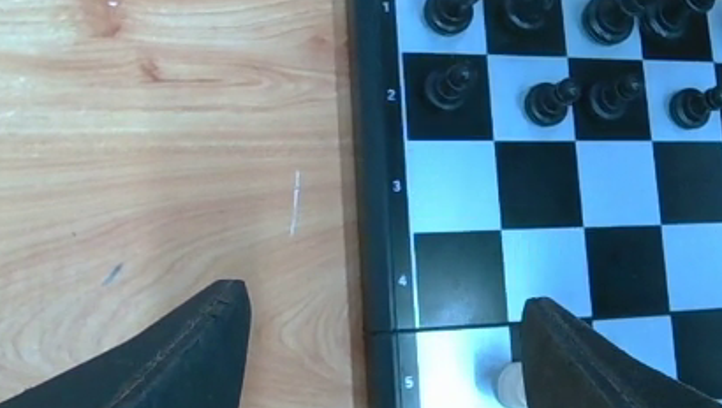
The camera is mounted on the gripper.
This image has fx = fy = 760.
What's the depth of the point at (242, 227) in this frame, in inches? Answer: 10.1 inches or so.
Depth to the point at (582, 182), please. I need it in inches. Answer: Depth: 10.6 inches.
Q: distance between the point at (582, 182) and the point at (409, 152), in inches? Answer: About 2.5 inches, straight-line.
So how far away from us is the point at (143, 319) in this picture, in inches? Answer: Depth: 9.7 inches.
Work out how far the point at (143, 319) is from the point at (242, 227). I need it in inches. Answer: Roughly 1.7 inches.
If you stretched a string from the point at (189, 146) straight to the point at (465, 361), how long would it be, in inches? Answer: Looks like 4.6 inches.
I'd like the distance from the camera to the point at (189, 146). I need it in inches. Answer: 10.2 inches from the camera.
